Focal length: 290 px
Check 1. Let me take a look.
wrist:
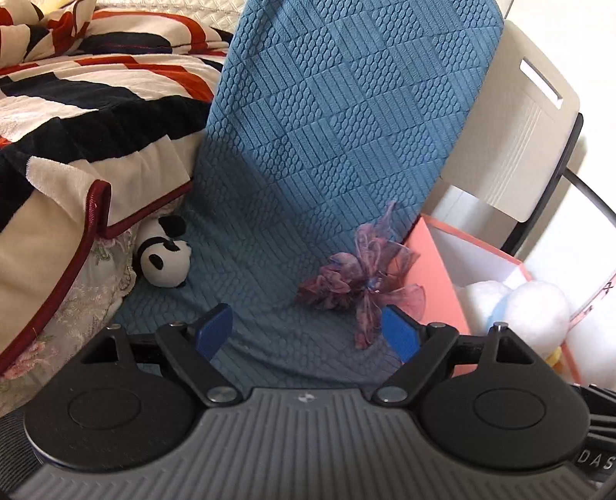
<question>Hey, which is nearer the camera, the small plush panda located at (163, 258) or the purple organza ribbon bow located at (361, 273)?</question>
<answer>the small plush panda</answer>
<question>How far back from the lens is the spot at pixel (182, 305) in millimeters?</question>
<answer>308 mm</answer>
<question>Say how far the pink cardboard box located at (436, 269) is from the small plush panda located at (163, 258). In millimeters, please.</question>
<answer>332 mm</answer>
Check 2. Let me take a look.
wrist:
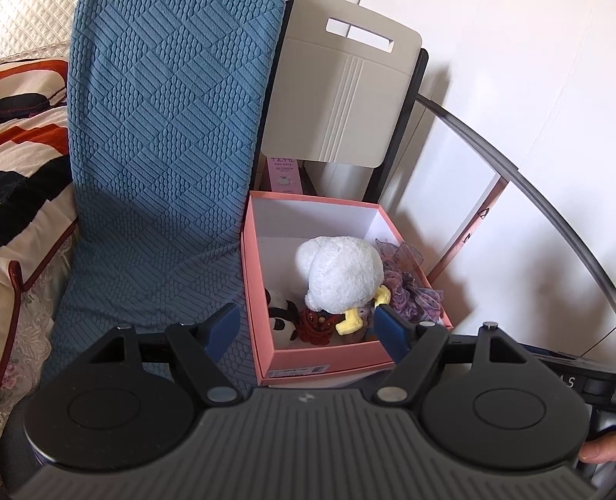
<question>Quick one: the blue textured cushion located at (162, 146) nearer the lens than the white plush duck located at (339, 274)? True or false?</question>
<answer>false</answer>
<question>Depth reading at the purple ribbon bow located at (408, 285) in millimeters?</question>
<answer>470 mm</answer>
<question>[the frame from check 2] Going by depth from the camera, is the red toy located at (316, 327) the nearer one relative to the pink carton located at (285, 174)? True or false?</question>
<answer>true</answer>
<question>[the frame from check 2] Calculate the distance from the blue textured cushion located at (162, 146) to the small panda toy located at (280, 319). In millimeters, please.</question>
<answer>344 mm</answer>
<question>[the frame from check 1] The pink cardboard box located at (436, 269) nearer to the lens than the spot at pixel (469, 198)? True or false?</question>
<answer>true</answer>
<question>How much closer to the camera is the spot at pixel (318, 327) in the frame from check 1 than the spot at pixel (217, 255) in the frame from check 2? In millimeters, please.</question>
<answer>195 mm</answer>
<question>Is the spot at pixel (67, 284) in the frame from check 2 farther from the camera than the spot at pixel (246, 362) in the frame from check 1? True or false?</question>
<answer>true</answer>
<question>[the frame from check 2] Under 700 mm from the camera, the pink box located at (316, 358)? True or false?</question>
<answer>true</answer>
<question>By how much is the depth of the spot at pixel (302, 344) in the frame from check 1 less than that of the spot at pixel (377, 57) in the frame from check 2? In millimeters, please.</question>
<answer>140 mm</answer>
